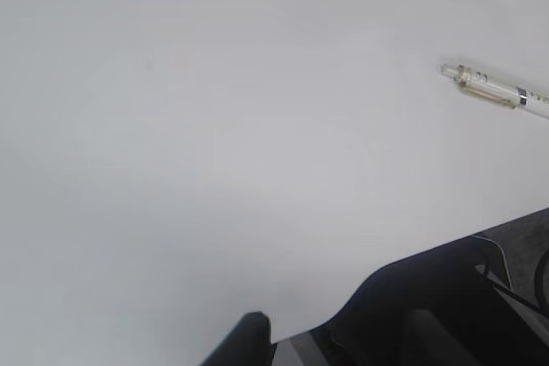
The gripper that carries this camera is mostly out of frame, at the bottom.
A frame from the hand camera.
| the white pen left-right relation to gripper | right |
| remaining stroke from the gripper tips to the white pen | 26 cm |
